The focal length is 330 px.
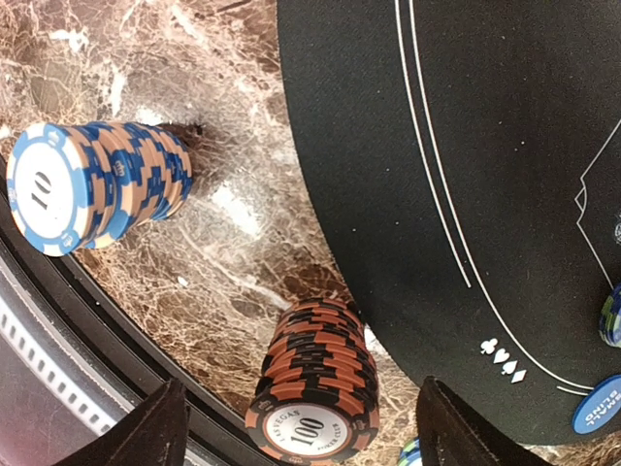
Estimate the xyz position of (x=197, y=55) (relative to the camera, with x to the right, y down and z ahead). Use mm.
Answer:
(-41, -71, 115)

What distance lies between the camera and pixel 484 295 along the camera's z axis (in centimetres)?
12.7

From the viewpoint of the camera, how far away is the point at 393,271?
0.420 ft

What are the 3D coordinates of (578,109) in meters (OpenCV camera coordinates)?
(0.117, -0.053, 0.100)

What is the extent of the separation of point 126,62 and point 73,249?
0.289 ft

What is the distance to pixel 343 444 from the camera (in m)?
0.091

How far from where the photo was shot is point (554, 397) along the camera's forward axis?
0.453ft

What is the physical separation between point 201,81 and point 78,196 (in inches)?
2.74

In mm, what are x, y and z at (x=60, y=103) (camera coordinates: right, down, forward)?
(-119, -64, 125)

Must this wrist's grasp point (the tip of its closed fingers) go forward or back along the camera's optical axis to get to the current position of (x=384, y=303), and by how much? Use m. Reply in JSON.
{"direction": "forward", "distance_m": 0.039}

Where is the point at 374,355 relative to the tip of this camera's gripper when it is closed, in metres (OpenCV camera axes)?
(0.033, 0.004, 0.049)

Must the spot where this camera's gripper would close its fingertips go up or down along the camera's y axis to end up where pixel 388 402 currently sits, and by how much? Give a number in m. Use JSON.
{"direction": "down", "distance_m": 0.033}

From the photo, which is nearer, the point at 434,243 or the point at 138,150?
the point at 138,150

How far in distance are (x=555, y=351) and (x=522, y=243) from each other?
0.231 ft

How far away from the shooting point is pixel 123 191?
3.40 inches

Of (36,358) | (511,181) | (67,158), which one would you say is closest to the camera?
(67,158)

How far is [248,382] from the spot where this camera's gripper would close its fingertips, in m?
0.070

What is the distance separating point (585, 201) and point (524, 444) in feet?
0.508

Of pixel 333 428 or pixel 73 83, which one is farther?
pixel 73 83

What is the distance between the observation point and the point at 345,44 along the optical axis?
10.7 cm

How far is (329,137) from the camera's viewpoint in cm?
11.7

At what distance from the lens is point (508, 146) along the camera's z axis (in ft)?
0.358

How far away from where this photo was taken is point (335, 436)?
0.295 feet

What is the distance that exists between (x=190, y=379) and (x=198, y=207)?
9.3 cm

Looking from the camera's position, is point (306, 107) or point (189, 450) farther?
point (189, 450)

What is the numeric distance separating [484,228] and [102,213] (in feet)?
0.443

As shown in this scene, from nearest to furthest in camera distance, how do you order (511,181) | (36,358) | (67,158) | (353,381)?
(67,158) < (353,381) < (511,181) < (36,358)
